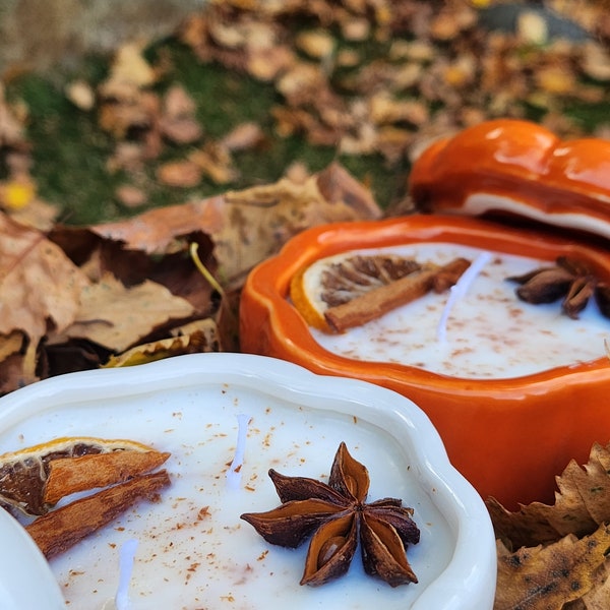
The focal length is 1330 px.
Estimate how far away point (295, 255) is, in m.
0.316
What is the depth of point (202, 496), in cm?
24.6
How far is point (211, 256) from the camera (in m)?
0.350
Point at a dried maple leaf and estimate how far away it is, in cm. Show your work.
Location: (249, 219)
Opposite edges: (93, 231), (371, 196)
Apparent span = √((371 − 93)² + (231 − 196)²) = 280 px
Actual span ≈ 7.8 cm
Depth = focal length × actual span ÷ apparent span = 1330 × 7.8 ÷ 280 = 37.0 cm
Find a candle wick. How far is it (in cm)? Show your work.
Location: (460, 292)
Opposite edges: (436, 339), (483, 252)
Apparent span = √((483 − 436)² + (339 − 252)²) = 99 px
Actual span ≈ 2.1 cm
Depth = focal length × actual span ÷ apparent span = 1330 × 2.1 ÷ 99 = 28.2 cm
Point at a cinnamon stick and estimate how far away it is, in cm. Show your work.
Location: (390, 296)
Opposite edges: (328, 323), (469, 262)
Apparent span = √((469 − 328)² + (323 − 262)²) = 154 px
Actual span ≈ 3.5 cm
Depth = focal length × actual span ÷ apparent span = 1330 × 3.5 ÷ 154 = 30.2 cm
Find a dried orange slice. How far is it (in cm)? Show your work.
Location: (344, 282)
Opposite edges: (292, 301), (412, 258)
Apparent span = √((412 − 292)² + (301 − 258)²) = 127 px
Actual span ≈ 3.0 cm
Depth = focal length × actual span ÷ apparent span = 1330 × 3.0 ÷ 127 = 31.4 cm
